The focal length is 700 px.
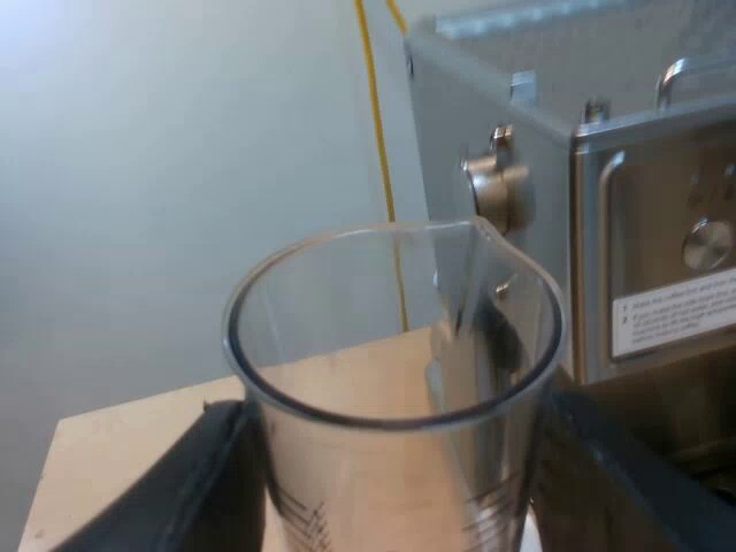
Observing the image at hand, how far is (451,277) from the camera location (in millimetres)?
130

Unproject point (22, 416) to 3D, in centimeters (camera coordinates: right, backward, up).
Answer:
(-58.6, -116.2, -20.4)

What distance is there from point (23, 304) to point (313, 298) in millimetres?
1092

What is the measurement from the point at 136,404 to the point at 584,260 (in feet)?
1.836

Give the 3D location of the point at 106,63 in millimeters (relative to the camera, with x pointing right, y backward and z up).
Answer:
(-375, -975, 319)

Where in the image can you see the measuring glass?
[391, 380]

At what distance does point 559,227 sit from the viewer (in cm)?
25.3

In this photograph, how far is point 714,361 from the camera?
0.424 m

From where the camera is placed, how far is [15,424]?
1165 millimetres

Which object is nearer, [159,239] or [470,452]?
[470,452]

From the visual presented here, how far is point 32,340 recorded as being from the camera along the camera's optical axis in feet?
3.646

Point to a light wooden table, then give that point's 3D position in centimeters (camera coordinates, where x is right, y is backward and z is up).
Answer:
(127, 449), at (-22.7, -63.8, -14.1)

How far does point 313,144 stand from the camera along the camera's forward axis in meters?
1.094

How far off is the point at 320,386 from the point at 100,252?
1.029 meters

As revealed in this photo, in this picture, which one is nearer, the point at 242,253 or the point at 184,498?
the point at 184,498

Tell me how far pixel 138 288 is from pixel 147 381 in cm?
17.4

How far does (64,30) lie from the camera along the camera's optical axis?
94.5 centimetres

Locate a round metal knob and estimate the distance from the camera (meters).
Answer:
(497, 190), 0.304 meters

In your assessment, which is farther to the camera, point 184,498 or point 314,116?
point 314,116

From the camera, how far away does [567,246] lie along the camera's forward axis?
250 millimetres

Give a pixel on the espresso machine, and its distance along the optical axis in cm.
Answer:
(644, 253), 24.4 cm
